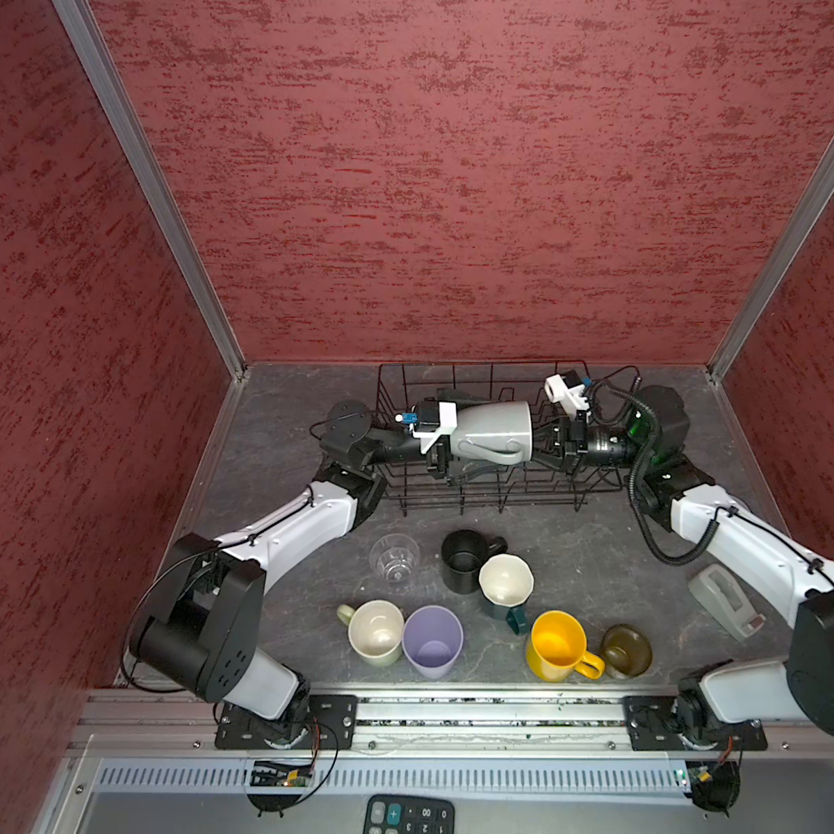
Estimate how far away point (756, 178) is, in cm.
92.6
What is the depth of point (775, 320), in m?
1.08
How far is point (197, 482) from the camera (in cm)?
107.9
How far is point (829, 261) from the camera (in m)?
0.92
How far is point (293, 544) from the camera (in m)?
0.53
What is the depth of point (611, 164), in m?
0.89
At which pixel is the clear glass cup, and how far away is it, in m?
(395, 559), 0.915 m
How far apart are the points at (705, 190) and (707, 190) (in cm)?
0.3
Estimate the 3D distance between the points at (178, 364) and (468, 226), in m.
0.64
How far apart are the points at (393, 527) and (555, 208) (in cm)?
68.1
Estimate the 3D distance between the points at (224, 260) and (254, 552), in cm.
78.2
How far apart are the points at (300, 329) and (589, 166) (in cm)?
71.7
